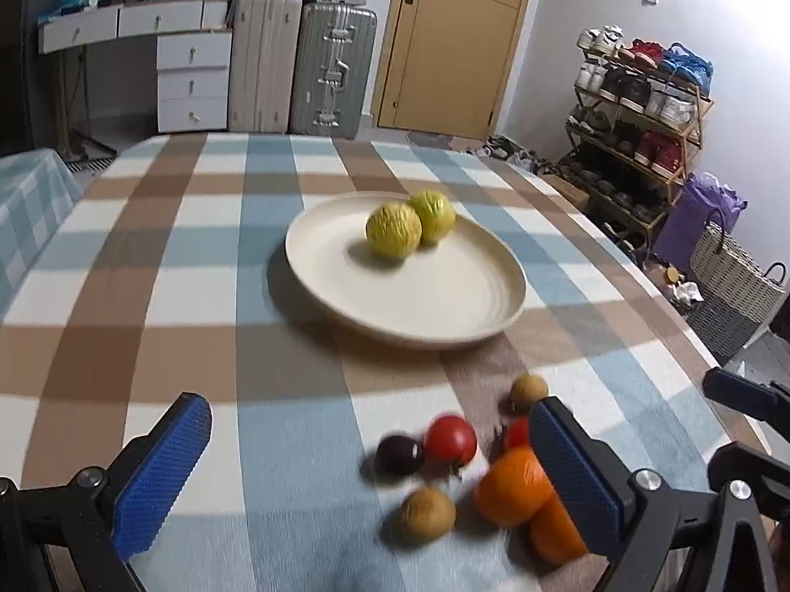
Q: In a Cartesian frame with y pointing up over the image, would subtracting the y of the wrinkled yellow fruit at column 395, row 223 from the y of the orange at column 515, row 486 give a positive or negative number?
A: negative
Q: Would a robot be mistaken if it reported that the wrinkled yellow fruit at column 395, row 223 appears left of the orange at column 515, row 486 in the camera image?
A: no
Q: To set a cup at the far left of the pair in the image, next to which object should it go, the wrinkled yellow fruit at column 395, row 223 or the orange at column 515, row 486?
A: the wrinkled yellow fruit
